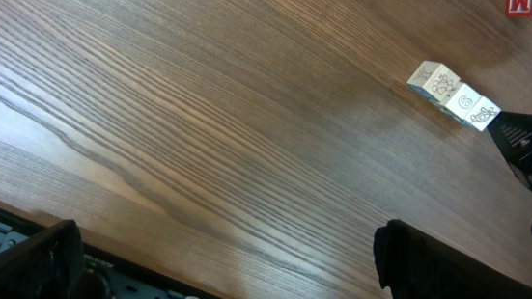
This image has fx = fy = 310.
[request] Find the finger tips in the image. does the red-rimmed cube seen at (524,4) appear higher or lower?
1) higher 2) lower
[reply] 1
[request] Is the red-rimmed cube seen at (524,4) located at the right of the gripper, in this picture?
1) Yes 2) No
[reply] 1
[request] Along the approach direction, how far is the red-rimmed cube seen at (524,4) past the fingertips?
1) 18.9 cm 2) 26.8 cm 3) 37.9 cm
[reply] 2
